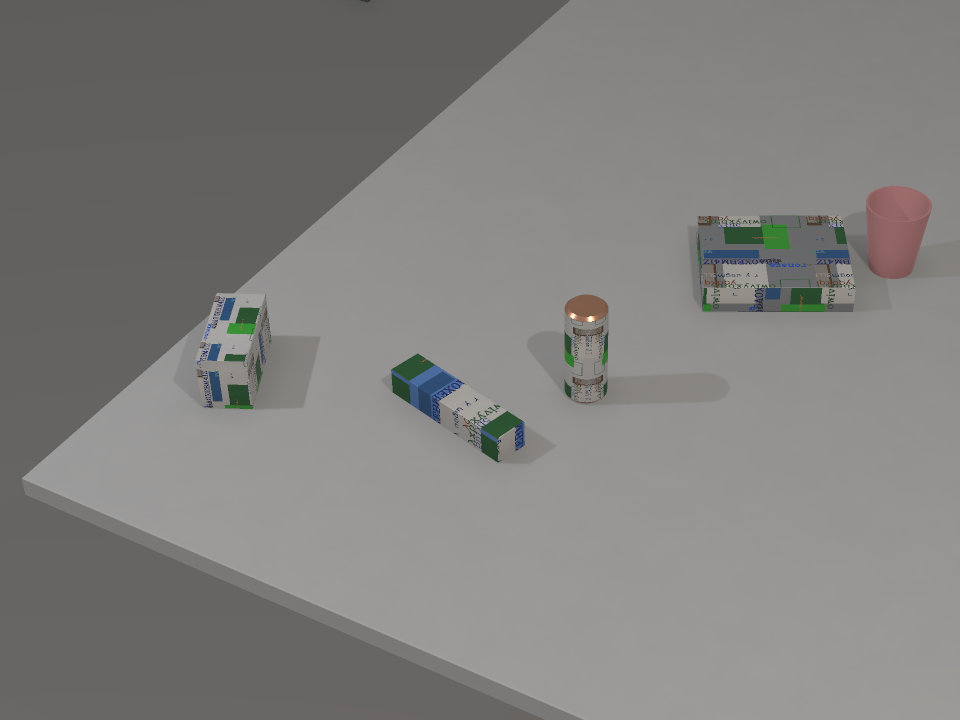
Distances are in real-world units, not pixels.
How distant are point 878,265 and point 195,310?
5.249ft

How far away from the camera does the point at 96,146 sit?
4177 mm

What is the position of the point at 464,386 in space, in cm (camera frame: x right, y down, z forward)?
(-1.9, 3.2, 230.8)

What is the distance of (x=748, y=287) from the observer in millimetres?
2450

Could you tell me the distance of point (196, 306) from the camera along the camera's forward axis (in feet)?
12.14

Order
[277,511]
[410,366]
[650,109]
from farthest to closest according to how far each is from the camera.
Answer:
1. [650,109]
2. [410,366]
3. [277,511]

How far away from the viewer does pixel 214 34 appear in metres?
4.57

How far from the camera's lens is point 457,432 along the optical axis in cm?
229.1

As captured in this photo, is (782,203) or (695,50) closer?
(782,203)

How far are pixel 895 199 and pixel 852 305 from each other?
17.1 centimetres

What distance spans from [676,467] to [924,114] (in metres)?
0.90

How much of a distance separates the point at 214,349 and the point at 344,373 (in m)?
0.17

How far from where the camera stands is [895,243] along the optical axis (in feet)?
8.13

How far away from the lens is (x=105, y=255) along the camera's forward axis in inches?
151.42

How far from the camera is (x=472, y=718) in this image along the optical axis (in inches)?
112.56

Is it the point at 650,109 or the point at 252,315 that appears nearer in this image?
the point at 252,315

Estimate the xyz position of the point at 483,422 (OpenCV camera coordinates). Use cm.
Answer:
(0.4, 7.5, 225.4)
